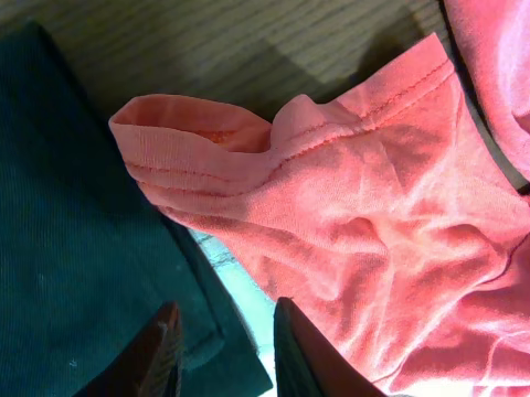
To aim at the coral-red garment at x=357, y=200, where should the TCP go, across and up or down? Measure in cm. Right 4.6 centimetres and up 1.8 centimetres.
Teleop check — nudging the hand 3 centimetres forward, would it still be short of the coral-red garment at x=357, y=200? Yep.
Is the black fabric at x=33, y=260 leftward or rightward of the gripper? Left.
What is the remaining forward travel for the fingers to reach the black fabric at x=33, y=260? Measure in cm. 3.9 centimetres.
